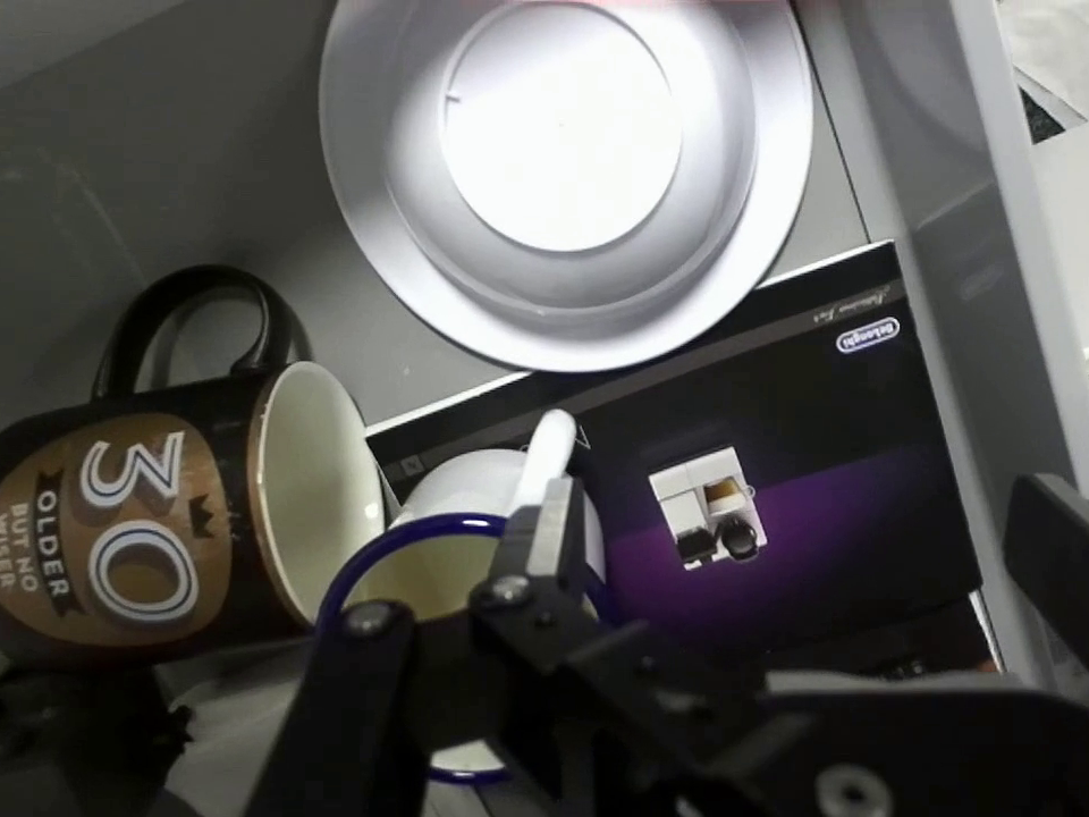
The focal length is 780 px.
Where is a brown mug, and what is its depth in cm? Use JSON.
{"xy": [168, 512], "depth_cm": 21.4}
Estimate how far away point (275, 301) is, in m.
0.268
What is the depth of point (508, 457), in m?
0.284
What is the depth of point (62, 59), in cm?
25.5
